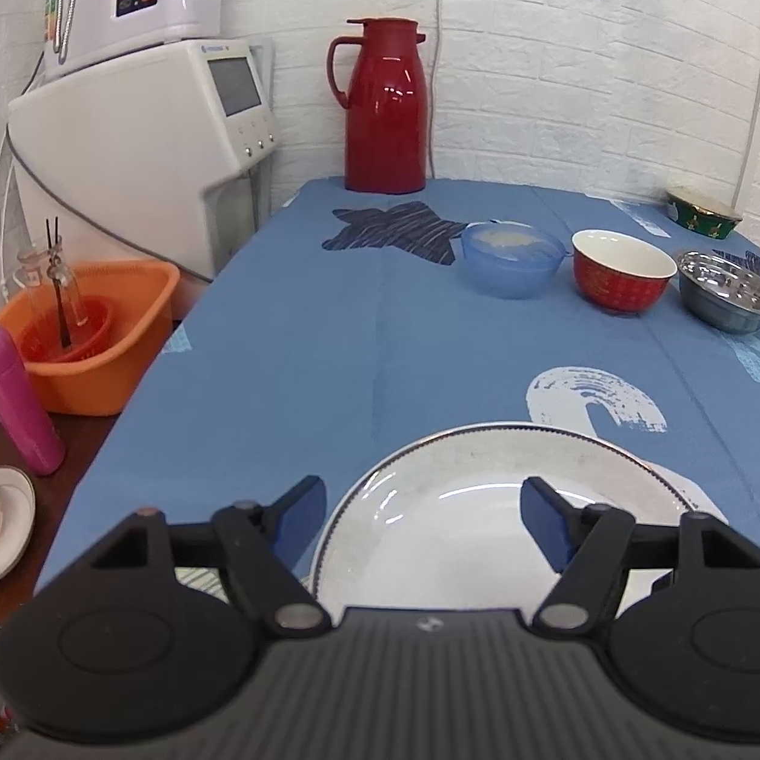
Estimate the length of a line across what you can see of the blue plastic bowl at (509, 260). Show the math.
Physical size: about 8.9 cm
Edges: (463, 258), (560, 262)
Size in the image = sqrt((560 - 463)^2 + (262 - 258)^2) = 97 px
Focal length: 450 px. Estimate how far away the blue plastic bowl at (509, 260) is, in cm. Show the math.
Distance from the camera = focal length * physical size / size in the image = 450 * 8.9 / 97 = 41.3 cm
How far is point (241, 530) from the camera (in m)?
0.085
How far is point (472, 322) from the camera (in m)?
0.376
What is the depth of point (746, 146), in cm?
70.4
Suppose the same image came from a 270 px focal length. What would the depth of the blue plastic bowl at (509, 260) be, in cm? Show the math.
Distance from the camera = focal length * physical size / size in the image = 270 * 8.9 / 97 = 24.8 cm
